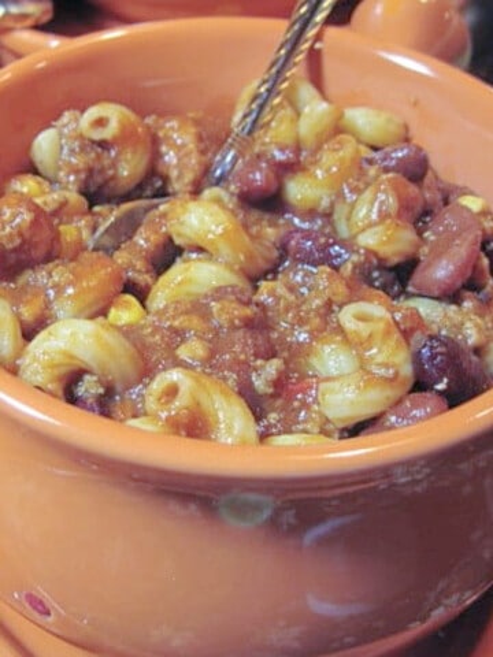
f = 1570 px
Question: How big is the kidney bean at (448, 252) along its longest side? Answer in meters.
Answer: 0.021 meters

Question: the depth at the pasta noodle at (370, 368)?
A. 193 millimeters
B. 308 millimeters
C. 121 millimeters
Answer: B

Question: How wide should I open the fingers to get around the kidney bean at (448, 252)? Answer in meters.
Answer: 0.011 meters

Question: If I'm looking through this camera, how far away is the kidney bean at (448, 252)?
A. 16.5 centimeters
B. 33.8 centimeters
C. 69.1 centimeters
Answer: B

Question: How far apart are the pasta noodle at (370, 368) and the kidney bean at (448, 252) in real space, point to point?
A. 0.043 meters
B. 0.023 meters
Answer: A

